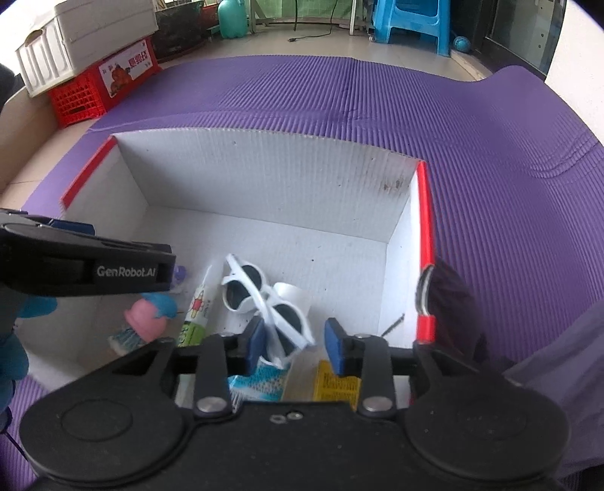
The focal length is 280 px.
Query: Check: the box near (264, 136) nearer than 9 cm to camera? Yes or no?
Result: no
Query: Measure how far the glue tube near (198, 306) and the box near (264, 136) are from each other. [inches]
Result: 5.7 in
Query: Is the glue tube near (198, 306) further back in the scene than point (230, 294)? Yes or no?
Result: yes
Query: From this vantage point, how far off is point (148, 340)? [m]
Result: 0.202 m
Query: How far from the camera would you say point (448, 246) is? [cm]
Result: 28.1 cm
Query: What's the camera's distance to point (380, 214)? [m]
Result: 0.234 m
